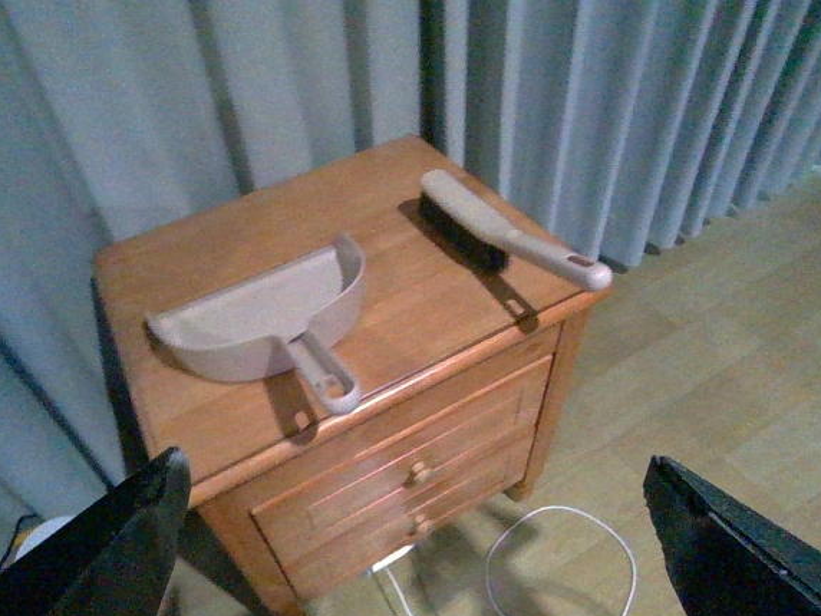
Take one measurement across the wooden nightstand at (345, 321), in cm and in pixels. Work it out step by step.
Physical span: about 51.0 cm
Endpoints: (265, 190), (460, 510)
Span in pixels = sqrt((460 - 265)^2 + (510 - 190)^2) = 375 px
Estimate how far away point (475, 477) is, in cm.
75.9
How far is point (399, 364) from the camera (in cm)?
53.2
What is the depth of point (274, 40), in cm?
65.7
